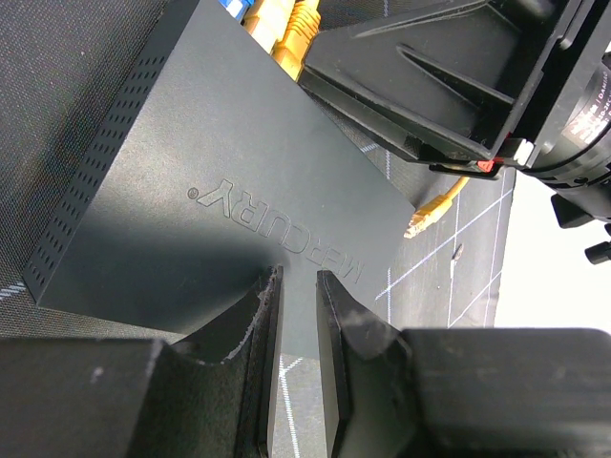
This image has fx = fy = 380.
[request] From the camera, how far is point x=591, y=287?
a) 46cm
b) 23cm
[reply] a)
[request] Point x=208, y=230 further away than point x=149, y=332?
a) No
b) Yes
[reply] a)
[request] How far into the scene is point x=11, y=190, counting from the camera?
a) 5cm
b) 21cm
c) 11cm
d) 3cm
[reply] c)
